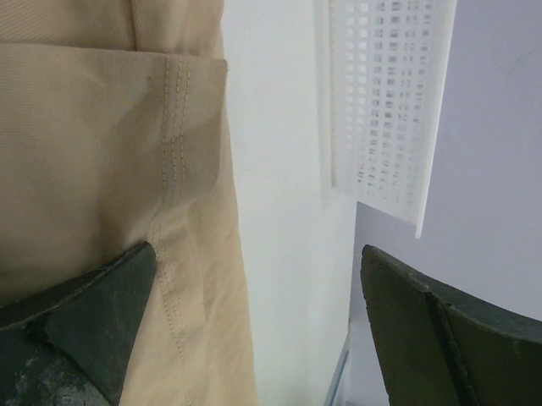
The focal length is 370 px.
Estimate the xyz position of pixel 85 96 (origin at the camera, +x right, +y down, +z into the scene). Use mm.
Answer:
(-59, -34, 113)

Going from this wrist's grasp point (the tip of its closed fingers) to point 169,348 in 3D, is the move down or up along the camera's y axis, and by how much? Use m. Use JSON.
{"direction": "down", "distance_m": 0.048}

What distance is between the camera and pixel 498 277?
2.122ft

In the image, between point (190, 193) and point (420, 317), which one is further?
point (190, 193)

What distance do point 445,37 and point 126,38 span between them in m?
0.27

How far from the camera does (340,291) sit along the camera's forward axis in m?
0.61

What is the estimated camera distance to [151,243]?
145 millimetres

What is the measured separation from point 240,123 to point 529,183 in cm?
54.3

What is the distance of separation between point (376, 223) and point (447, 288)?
60.9 cm

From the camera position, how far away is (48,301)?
0.272ft

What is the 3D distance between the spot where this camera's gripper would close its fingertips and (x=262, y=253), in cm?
12.5

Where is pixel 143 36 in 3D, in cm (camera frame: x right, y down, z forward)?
(-4.6, -6.0, 13.0)

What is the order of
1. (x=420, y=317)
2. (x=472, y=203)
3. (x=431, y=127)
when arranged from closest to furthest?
(x=420, y=317)
(x=431, y=127)
(x=472, y=203)

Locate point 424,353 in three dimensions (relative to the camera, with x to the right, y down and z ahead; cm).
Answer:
(3.8, 3.8, 9.2)

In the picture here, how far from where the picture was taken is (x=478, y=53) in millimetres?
519

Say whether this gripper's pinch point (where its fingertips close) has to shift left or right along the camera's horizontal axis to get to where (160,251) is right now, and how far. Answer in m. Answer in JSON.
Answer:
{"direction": "left", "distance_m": 0.039}

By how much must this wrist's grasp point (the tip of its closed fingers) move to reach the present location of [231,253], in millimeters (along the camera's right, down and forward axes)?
(-15, 9, 53)

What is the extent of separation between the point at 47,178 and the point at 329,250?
1.345ft

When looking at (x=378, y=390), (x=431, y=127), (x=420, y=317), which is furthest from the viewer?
(x=378, y=390)

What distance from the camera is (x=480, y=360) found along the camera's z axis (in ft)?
0.23

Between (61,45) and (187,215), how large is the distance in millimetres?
84

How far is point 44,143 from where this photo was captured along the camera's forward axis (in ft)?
0.33

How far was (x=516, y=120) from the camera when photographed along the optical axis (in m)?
0.54

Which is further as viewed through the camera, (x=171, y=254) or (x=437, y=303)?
(x=171, y=254)

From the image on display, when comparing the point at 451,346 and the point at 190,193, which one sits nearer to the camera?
the point at 451,346

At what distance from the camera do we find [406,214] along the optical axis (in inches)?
16.34

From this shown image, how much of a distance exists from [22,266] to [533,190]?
2.177 feet
